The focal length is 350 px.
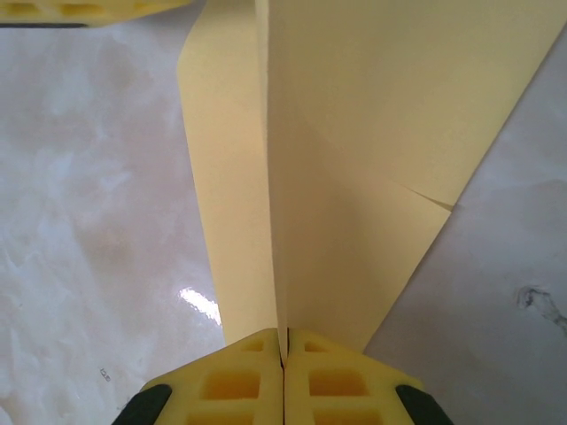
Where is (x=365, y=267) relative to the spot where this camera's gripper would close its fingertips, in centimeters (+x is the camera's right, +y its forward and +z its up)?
(2.1, -0.3, 2.2)

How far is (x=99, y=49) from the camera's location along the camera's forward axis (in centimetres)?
13.4

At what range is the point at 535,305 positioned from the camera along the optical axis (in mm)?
78

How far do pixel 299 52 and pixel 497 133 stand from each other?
0.187 feet

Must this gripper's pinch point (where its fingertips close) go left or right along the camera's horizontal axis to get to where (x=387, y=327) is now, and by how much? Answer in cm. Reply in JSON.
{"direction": "right", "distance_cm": 2.6}

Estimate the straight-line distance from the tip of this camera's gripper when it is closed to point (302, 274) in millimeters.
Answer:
20

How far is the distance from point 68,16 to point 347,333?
0.340 feet

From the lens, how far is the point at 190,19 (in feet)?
0.390

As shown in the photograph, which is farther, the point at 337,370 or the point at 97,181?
the point at 97,181

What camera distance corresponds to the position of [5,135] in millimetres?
151

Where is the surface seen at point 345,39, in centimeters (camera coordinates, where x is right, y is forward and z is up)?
(1.7, 9.6, 4.9)

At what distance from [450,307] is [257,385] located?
0.162 ft

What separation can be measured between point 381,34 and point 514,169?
4.8 cm

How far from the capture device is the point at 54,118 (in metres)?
0.140

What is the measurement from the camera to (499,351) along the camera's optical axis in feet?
0.262

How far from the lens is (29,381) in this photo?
0.134m

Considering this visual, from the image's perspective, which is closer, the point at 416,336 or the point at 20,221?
the point at 416,336

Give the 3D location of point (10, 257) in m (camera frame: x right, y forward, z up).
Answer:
(-0.114, 0.144, -0.017)

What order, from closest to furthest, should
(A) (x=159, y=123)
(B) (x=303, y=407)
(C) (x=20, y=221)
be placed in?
(B) (x=303, y=407)
(A) (x=159, y=123)
(C) (x=20, y=221)

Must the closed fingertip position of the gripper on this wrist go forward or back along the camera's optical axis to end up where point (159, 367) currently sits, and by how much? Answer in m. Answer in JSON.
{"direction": "forward", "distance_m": 0.020}

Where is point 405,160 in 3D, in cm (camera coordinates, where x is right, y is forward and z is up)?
(3.1, 8.8, 1.4)

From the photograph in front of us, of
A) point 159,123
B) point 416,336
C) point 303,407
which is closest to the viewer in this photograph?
point 303,407

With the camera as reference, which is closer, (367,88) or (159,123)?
(367,88)

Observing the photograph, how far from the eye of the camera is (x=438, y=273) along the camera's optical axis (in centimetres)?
8.6

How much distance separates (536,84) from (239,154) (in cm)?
7.8

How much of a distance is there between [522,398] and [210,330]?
0.082 meters

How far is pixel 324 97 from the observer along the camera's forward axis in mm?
97
